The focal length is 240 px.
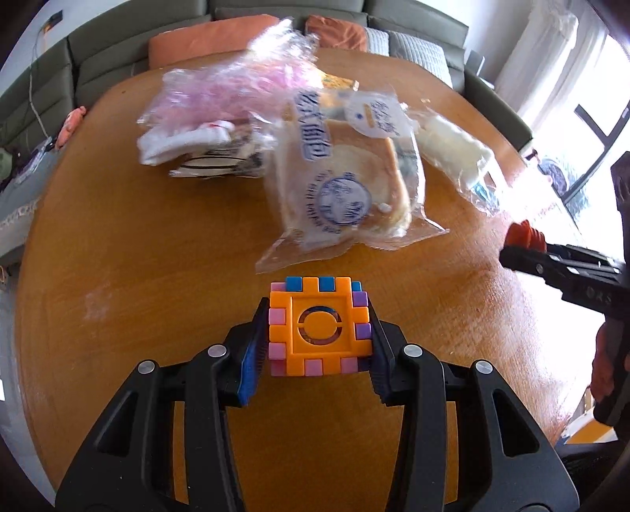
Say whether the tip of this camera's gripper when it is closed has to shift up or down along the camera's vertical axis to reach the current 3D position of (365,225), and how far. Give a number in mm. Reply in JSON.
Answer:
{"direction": "up", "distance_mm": 49}

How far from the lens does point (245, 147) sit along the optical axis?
0.510ft

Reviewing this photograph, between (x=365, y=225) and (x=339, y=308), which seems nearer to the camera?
(x=339, y=308)

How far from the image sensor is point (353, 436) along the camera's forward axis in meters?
0.104

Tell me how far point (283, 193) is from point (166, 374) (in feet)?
0.338

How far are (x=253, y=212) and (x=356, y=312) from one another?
4.09 inches

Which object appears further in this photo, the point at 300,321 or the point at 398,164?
the point at 398,164

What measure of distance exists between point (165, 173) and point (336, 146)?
148mm

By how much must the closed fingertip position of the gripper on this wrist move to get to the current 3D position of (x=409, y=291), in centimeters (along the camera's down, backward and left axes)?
(-0.9, -2.2, -6.2)

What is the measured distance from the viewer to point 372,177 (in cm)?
12.3

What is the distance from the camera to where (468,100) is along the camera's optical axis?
1072mm

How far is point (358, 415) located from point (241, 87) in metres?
0.216

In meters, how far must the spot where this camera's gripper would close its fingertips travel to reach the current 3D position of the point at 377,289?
0.044

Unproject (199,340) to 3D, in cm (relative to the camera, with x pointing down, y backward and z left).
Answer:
(4.9, -11.9, 6.5)

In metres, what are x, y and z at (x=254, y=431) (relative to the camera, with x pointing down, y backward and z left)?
(0.094, -0.099, 0.032)

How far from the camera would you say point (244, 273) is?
0.466ft

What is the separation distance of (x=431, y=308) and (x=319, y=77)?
0.190m

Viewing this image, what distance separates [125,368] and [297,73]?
9.02 inches

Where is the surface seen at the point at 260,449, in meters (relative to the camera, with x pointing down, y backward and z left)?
(0.104, -0.095, 0.030)

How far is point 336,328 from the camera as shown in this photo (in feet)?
0.307

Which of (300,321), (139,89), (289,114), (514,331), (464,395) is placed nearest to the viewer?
(464,395)

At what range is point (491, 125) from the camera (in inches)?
13.39

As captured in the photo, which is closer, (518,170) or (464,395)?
(464,395)

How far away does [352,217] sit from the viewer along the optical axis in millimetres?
120

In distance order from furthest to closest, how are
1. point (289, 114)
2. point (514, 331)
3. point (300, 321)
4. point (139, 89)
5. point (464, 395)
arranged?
1. point (139, 89)
2. point (514, 331)
3. point (289, 114)
4. point (300, 321)
5. point (464, 395)

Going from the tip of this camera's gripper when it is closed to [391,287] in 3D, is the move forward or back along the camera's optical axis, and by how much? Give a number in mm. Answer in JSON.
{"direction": "forward", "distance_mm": 21}

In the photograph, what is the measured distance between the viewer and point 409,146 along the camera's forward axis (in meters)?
0.128
